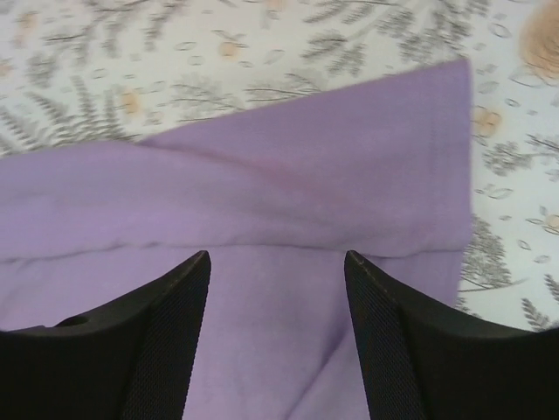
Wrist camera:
> Estimate how much forward motion is left before the fingertips draw level with the cloth at (x=282, y=187).
6.9 centimetres
> The gripper needs to line up with the cloth at (x=282, y=187); what side-to-side move does that take?
Right 0.3 centimetres
